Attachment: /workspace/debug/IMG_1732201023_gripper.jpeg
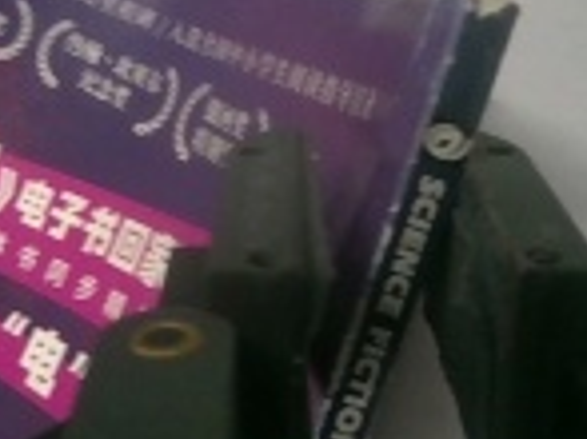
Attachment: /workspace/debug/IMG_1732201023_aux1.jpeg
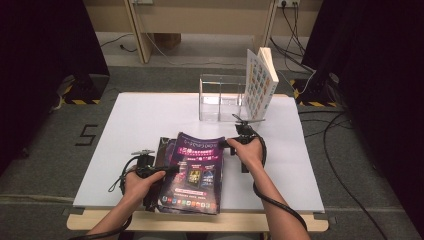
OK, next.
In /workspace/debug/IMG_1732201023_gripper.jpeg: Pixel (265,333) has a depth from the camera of 8 centimetres.
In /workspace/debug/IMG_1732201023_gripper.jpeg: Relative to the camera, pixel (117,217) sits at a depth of 15 centimetres.
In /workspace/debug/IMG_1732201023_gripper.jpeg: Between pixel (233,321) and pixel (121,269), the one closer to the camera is pixel (233,321).
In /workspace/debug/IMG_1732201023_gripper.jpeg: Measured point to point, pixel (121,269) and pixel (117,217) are 1 centimetre apart.
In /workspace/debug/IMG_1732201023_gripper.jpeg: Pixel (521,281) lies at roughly 7 centimetres from the camera.
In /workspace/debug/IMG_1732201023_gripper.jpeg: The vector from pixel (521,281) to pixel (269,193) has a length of 3 centimetres.
